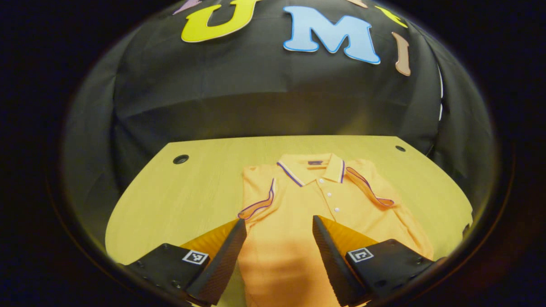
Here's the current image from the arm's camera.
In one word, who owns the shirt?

Unknown; the photo can't show who owns it.

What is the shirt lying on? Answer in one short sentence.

It is lying on a light-coloured table.

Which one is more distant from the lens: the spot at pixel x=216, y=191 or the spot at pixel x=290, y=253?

Farther: the spot at pixel x=216, y=191

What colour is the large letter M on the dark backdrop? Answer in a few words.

Light blue.

